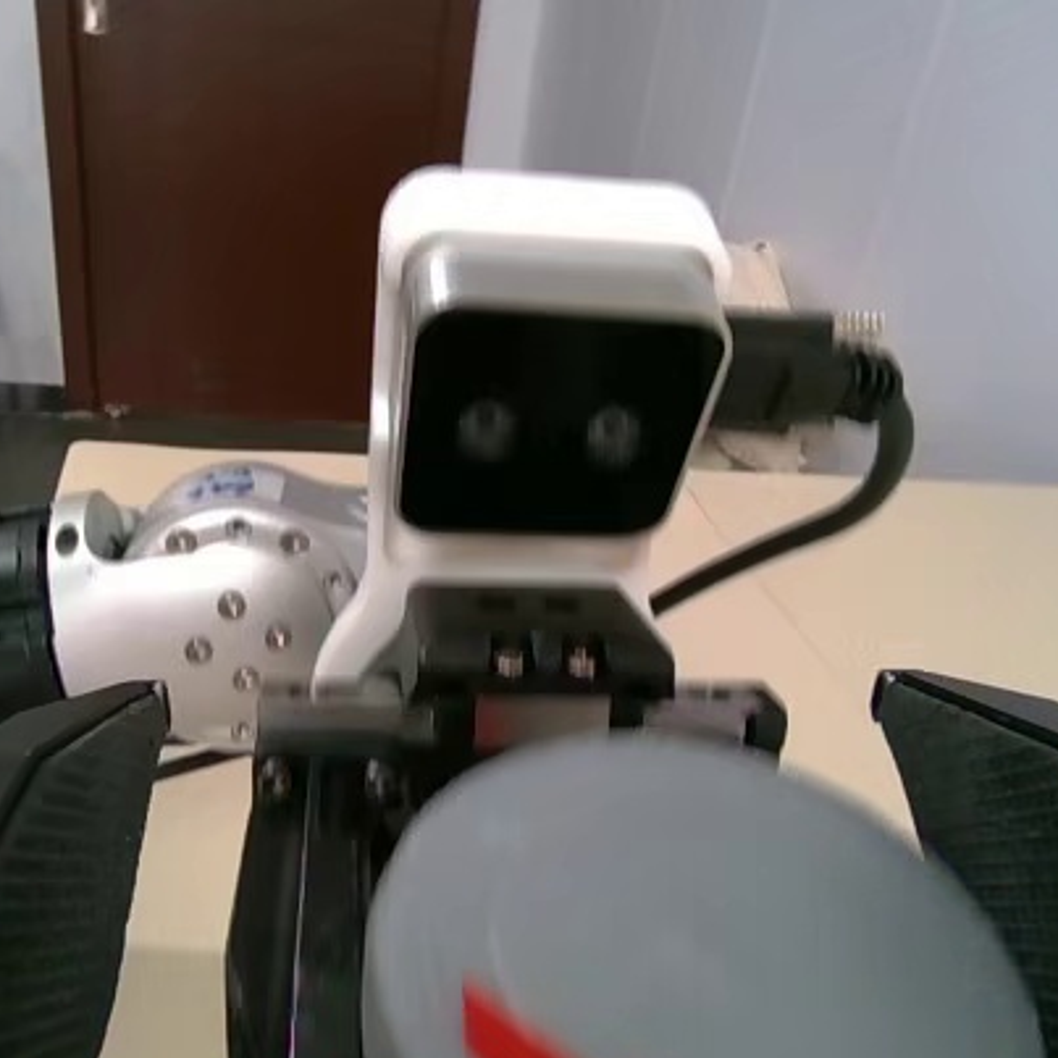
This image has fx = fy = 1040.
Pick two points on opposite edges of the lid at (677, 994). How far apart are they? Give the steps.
Real size ≈ 4.8 cm
Endpoints: (363, 994), (1027, 994)
Size in the image = 1027 − 363 = 664 px
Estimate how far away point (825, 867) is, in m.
0.086
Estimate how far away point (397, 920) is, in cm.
7.6
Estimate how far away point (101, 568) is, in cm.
21.5
